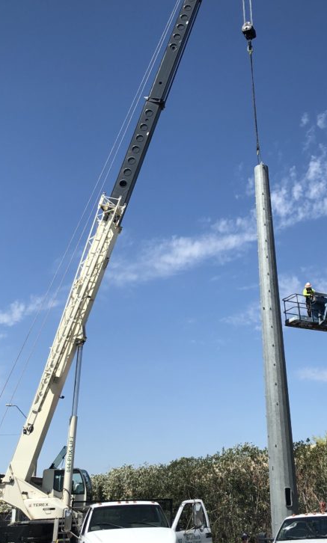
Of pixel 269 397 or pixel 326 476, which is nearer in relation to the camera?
pixel 269 397

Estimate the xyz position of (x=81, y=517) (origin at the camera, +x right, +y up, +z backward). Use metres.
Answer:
(-1.81, -5.42, -12.60)

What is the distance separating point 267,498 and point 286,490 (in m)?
10.4

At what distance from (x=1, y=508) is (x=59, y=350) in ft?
73.5

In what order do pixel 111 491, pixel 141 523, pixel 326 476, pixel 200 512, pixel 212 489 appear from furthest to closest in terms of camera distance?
pixel 111 491 → pixel 212 489 → pixel 326 476 → pixel 200 512 → pixel 141 523

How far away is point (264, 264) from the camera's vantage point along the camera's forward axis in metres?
17.6

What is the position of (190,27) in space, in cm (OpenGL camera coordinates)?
(116, 1053, -2422)

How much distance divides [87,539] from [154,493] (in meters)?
21.6

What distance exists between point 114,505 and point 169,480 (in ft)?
64.2

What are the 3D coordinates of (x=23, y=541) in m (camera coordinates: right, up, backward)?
(-4.02, -7.77, -16.50)

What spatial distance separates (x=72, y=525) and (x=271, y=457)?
654 centimetres

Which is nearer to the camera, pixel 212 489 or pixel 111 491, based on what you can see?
pixel 212 489

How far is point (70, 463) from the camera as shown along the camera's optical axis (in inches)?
718

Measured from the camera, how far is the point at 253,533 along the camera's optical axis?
2481 cm

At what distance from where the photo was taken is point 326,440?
23.6 metres

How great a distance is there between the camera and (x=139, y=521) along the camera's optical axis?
10674 mm

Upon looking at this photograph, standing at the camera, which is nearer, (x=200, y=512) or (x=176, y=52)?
(x=200, y=512)

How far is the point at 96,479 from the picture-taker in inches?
1348

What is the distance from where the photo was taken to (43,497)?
18.3 m

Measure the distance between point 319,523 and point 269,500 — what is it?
13812mm

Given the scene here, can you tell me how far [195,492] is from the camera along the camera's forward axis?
27443 millimetres

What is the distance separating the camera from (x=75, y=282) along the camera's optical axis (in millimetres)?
20003

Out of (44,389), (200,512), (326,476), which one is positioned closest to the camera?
(200,512)
